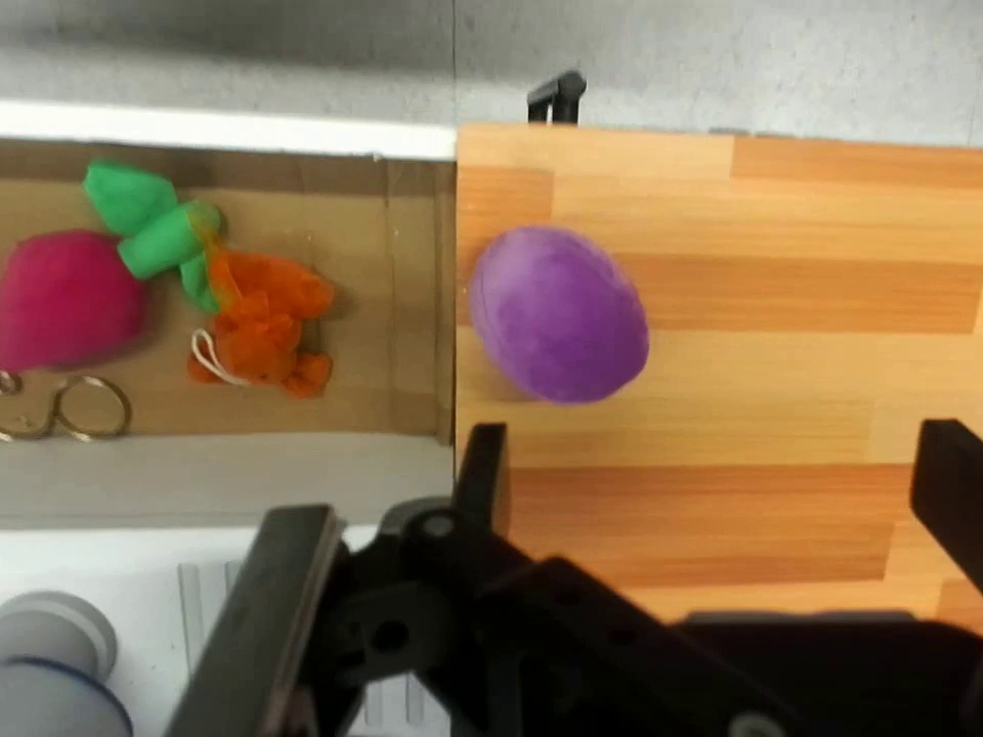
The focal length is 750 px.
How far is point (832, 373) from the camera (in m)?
0.323
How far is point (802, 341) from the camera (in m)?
0.317
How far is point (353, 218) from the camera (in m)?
0.369
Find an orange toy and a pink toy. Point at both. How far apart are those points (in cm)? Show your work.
Orange toy: at (274, 295), depth: about 34.8 cm
Pink toy: at (65, 318), depth: about 33.6 cm
Gap in the image plane: about 8.9 cm
Depth gap = 34.8 - 33.6 = 1.2 cm
Total distance = sqrt(gap in the image plane^2 + depth gap^2) = sqrt(8.9^2 + 1.2^2) = 9.0 cm
